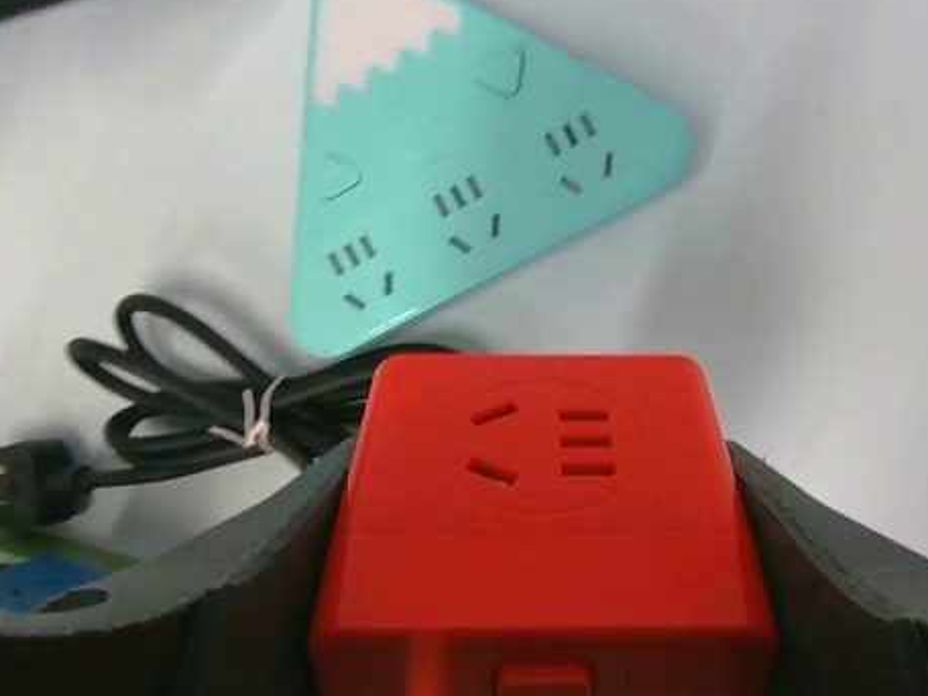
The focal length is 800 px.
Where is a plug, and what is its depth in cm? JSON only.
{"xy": [11, 489], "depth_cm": 31.3}
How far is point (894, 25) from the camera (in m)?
0.271
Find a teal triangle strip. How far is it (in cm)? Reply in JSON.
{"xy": [465, 163], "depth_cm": 28.3}
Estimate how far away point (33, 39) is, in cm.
34.1
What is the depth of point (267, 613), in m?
0.084
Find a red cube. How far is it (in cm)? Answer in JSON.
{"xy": [556, 458], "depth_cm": 11.7}
